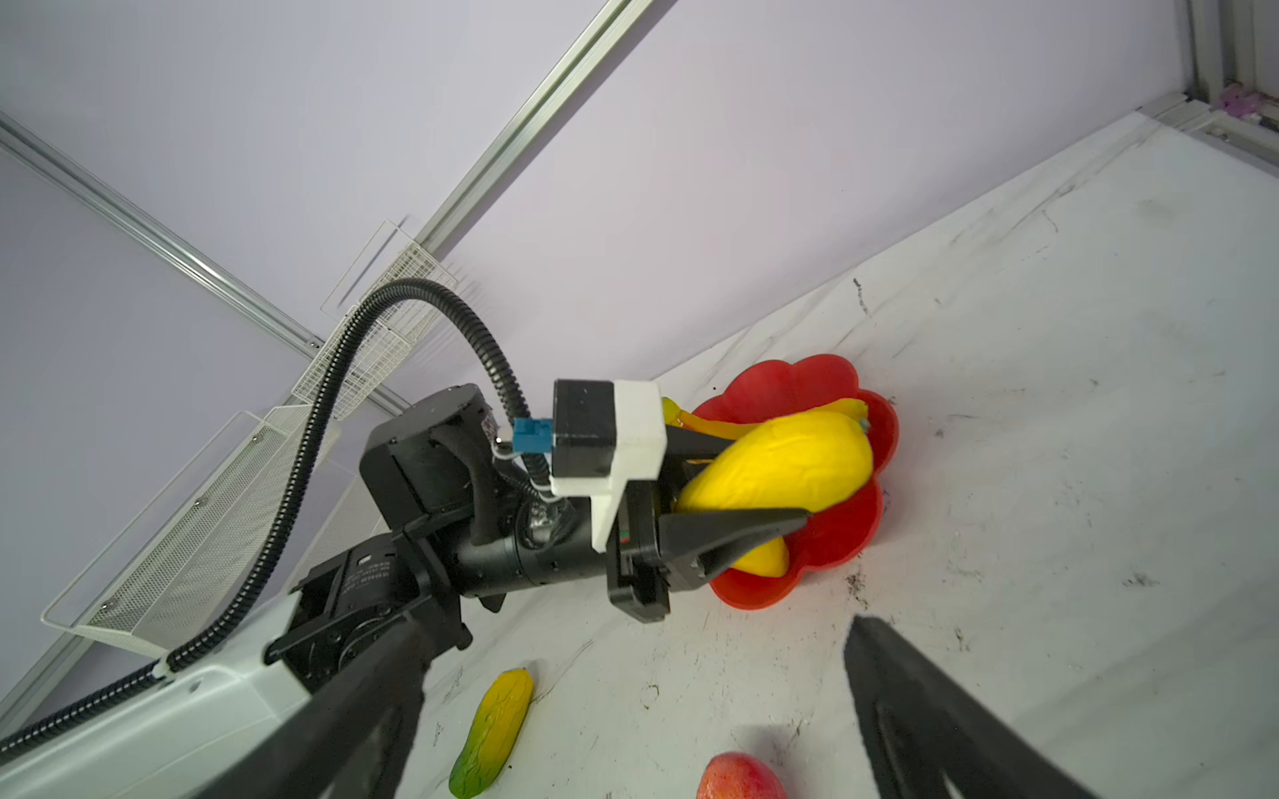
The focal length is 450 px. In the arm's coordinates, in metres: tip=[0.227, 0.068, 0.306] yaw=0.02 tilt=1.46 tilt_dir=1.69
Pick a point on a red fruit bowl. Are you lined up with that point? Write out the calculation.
Red fruit bowl: at (775, 389)
Where the gripper would land if lowered straight down: below the picture
Offset right in the picture ≈ -0.006 m
Offset up in the picture ≈ 0.356 m
Picture right, in the arm's axes = (cos(yaw), sin(yaw)) = (cos(0.02), sin(0.02)) = (1.000, 0.020)
Picture up, in the arm's axes = (-sin(yaw), cos(yaw)) = (-0.020, 1.000)
Move = offset right · picture right + offset up · picture up = -0.006 · (1.000, 0.020) + 0.356 · (-0.020, 1.000) = (-0.013, 0.356) m
New position = tip + move = (0.227, 0.068) + (-0.013, 0.356) = (0.214, 0.424) m
Length of the move = √((-0.013)² + 0.356²) = 0.356 m
Lined up (within 0.02 m)? 0.356 ≥ 0.02, so no
